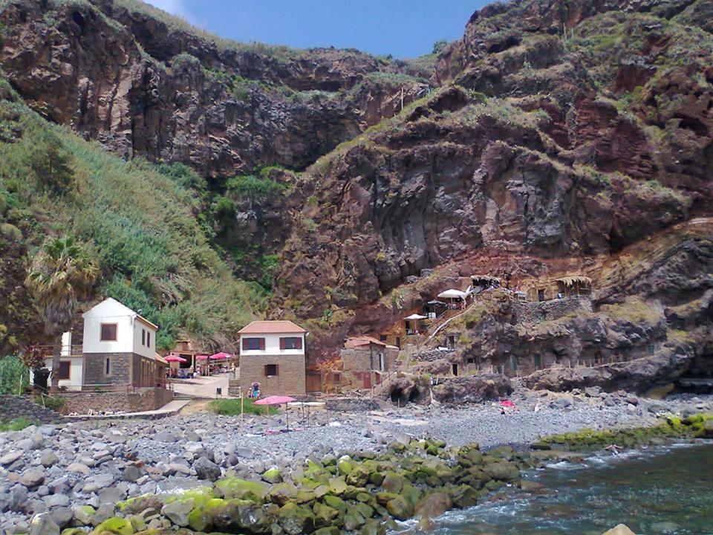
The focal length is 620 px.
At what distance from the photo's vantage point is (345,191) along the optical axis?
56812 millimetres

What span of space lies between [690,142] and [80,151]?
6062 cm

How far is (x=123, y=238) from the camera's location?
177ft

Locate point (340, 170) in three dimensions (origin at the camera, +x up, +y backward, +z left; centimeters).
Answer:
(903, -5775, 149)

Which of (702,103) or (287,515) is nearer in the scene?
(287,515)

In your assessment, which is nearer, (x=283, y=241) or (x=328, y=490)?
(x=328, y=490)

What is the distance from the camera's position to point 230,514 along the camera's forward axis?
1630cm

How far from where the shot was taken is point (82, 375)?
34344 millimetres

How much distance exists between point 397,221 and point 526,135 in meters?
16.0

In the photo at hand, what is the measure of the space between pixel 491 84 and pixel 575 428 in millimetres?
43169

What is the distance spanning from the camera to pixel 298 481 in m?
20.8

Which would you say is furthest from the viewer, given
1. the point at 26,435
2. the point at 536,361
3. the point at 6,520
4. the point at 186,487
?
the point at 536,361

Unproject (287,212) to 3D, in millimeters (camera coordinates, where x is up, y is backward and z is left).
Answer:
(6127, -68625, 7690)

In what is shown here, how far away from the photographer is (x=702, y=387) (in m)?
53.9

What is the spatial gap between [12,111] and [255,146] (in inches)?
1052

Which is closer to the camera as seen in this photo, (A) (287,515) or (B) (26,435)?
(A) (287,515)

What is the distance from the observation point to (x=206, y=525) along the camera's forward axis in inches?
640

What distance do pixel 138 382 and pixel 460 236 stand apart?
33656 mm

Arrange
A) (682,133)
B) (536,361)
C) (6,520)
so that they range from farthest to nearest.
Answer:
1. (682,133)
2. (536,361)
3. (6,520)

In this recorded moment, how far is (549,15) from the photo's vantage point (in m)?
76.0

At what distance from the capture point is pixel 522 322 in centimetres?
4944

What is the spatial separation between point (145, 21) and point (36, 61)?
16.5m

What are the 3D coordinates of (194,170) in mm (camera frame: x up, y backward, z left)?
(10899, -69688, 18249)
